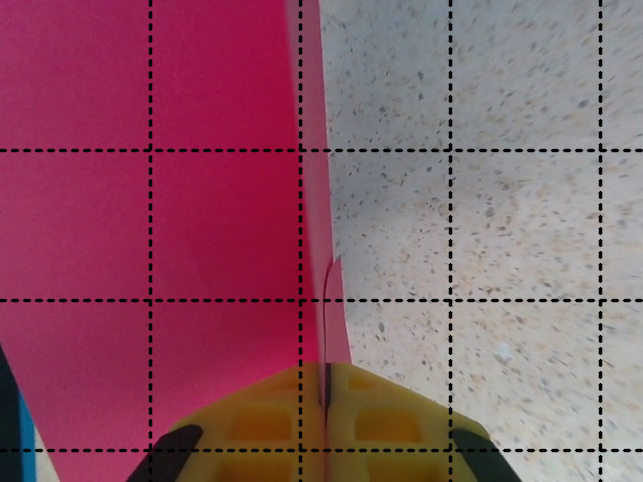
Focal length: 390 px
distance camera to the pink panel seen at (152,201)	11.6 cm
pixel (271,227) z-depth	12.0 cm
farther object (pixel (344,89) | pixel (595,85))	pixel (344,89)
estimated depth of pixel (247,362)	12.8 cm
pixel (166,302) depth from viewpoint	12.2 cm
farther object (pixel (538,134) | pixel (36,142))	pixel (538,134)
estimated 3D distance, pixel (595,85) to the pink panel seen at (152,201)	19.3 cm
